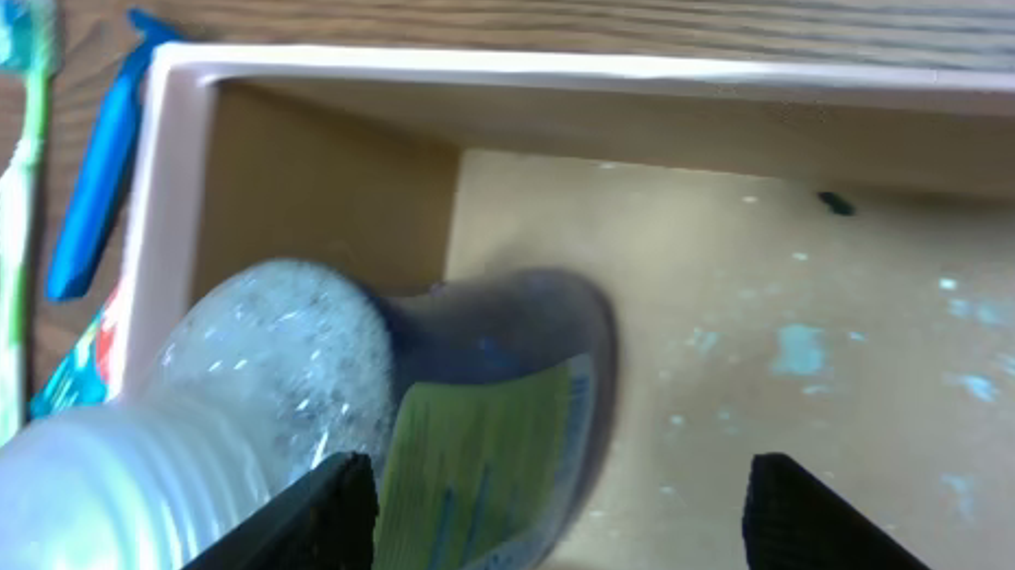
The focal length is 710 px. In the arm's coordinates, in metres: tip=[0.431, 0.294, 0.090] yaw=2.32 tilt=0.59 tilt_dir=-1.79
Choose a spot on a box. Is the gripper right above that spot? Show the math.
Box: at (974, 341)
Spot straight below the gripper: (679, 386)
Gap right in the picture ≈ 0.067 m
Gap up in the picture ≈ 0.014 m
Picture right, in the arm's axes = (cos(yaw), sin(yaw)) = (cos(2.32), sin(2.32)) = (-0.681, 0.732)
Picture up, in the arm's axes = (-sin(yaw), cos(yaw)) = (-0.732, -0.681)
Move = gap right × picture right + gap up × picture up = 0.067 × (-0.681, 0.732) + 0.014 × (-0.732, -0.681) = (-0.056, 0.040) m
New position = tip + move = (0.431, 0.294) + (-0.056, 0.040) = (0.375, 0.334) m
Distance to move = √((-0.056)² + 0.040²) = 0.069 m
Lined up (within 0.02 m)? 0.069 ≥ 0.02, so no
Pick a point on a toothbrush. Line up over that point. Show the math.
Toothbrush: at (18, 53)
Spot straight below the gripper: (679, 386)
Gap right in the picture ≈ -0.255 m
Gap up in the picture ≈ 0.112 m
Picture right, in the arm's axes = (cos(yaw), sin(yaw)) = (cos(2.32), sin(2.32)) = (-0.681, 0.732)
Picture up, in the arm's axes = (-sin(yaw), cos(yaw)) = (-0.732, -0.681)
Move = gap right × picture right + gap up × picture up = -0.255 × (-0.681, 0.732) + 0.112 × (-0.732, -0.681) = (0.092, -0.263) m
New position = tip + move = (0.431, 0.294) + (0.092, -0.263) = (0.523, 0.031) m
Distance to move = √(0.092² + (-0.263)²) = 0.279 m
Lined up before the move (within 0.02 m)? 0.279 ≥ 0.02, so no
